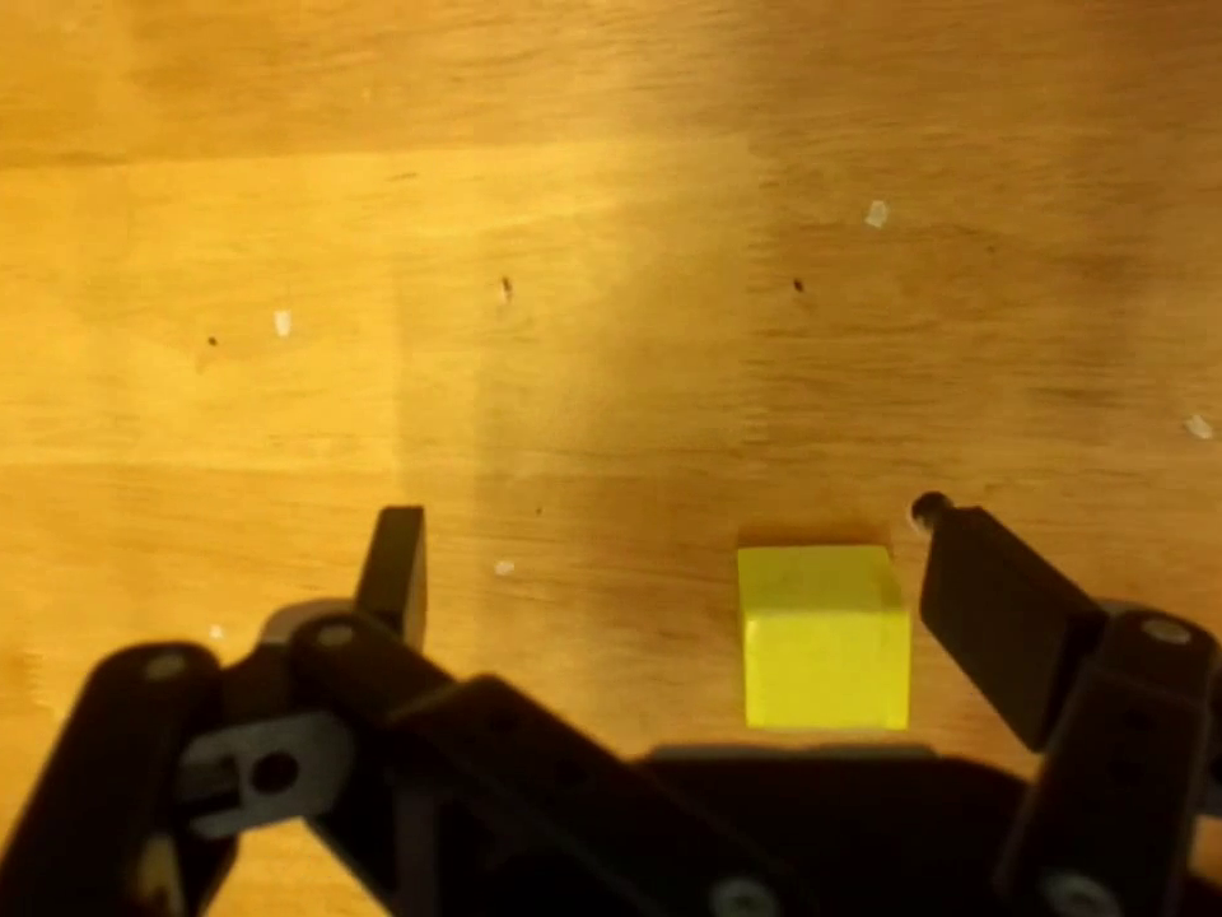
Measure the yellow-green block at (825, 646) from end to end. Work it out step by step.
True size ≈ 4.0 cm
Edge pixels: (823, 546), (827, 727)
Size in the image = √((827 - 823)² + (727 - 546)²) = 181 px
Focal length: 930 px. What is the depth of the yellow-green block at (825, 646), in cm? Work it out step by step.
Distance = focal length × true size / size in the image = 930 × 4.0 / 181 = 20.6 cm
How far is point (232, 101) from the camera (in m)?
0.219
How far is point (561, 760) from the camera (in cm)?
8.5
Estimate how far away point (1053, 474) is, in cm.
20.7
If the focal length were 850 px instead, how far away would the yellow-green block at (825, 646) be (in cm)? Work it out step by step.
Distance = focal length × true size / size in the image = 850 × 4.0 / 181 = 18.8 cm
